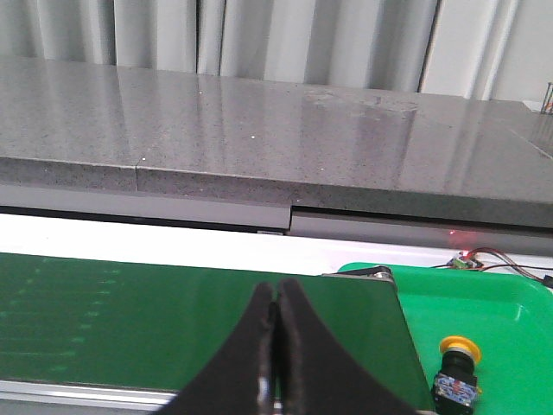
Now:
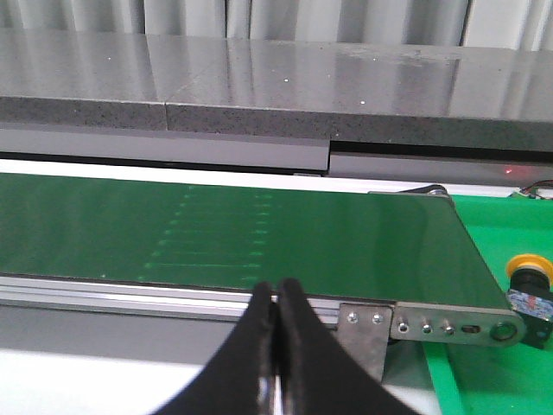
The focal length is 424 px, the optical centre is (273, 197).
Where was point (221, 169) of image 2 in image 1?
[189, 225]
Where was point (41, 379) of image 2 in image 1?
out of view
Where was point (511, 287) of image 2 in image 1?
[441, 369]
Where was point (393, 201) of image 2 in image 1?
[342, 285]
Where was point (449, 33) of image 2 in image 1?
[408, 79]
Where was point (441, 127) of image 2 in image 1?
[391, 198]
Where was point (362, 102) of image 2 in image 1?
[322, 168]
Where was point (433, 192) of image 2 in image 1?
[379, 274]
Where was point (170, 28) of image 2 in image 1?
[142, 58]
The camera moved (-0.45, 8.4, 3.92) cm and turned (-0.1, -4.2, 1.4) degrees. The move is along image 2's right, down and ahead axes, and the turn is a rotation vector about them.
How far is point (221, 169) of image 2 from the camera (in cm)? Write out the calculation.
Same point in image 1: (189, 225)
Lens distortion: small
Corrected for the turn = (189, 225) rotated by (0.1, 4.2, -1.4) degrees = (222, 226)
Parallax in y = 226 − 169 = 57 px
Pixels from centre = 226 − 197 = 29 px
Depth = (focal length × move down − pixels from centre × move ahead) ÷ parallax = (424 × 8.4 − 29 × 3.92) ÷ 57 = (3561.6 − 113.68) ÷ 57 = 3447.92 ÷ 57 = 60.5 cm
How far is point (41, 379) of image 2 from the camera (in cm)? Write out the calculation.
Same point in image 1: out of view, so can't triangulate
Depth ≈ 30.3 cm
